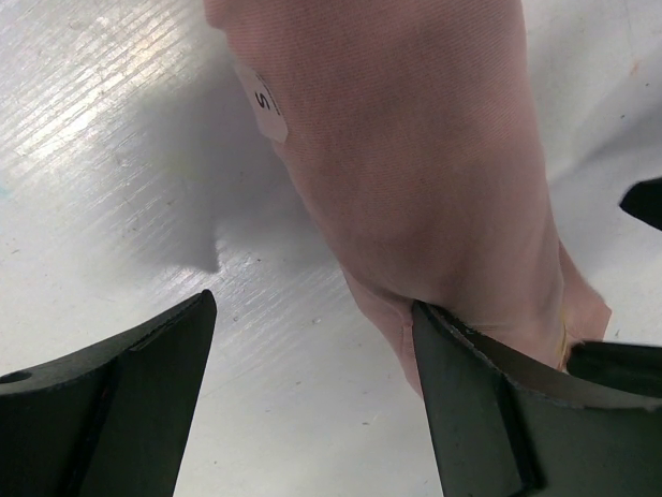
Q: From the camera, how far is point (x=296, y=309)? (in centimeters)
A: 17.9
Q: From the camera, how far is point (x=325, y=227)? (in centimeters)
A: 11.5
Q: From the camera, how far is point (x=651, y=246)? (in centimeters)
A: 20.6
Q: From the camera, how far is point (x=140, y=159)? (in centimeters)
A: 13.8
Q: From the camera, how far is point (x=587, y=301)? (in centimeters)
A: 20.8
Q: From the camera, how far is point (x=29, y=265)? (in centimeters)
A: 14.6
